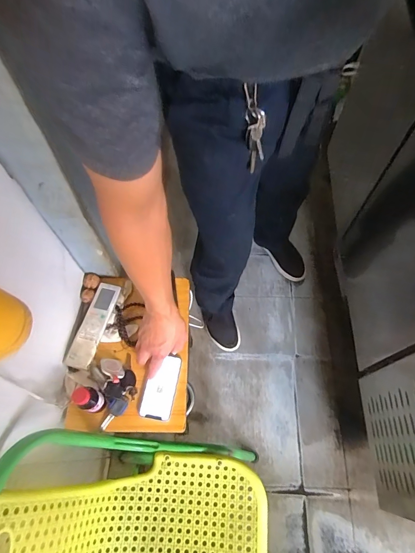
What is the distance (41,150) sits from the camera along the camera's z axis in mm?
473

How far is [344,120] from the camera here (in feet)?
3.945

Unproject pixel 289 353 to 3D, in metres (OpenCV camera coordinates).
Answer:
(0.280, 0.265, 1.133)

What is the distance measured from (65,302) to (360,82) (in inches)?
44.28

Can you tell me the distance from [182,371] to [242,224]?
0.328m

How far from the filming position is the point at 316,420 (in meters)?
1.035

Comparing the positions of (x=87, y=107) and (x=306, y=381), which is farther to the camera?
(x=306, y=381)

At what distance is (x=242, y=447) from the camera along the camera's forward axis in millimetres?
1004

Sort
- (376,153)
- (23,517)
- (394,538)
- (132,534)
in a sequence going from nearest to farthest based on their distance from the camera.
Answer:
(23,517)
(132,534)
(394,538)
(376,153)

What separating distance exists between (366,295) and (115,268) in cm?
84.7

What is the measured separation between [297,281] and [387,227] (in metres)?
0.343

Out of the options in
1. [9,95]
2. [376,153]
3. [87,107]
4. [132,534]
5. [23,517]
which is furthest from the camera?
[376,153]

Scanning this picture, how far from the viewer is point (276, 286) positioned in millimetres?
1256

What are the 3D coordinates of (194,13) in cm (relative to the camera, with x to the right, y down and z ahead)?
(-0.9, -17.5, 24.3)

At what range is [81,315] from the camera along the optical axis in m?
0.768

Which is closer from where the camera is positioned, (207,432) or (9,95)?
(9,95)

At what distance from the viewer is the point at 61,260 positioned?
26.77 inches

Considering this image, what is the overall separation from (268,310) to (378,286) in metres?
0.373

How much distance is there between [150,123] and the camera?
30.3 cm

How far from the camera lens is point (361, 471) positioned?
0.946m

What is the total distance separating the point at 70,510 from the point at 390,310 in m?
1.020

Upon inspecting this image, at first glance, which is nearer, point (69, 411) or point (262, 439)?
point (69, 411)

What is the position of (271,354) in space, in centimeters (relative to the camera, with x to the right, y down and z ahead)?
(21.6, 27.1, 112.9)
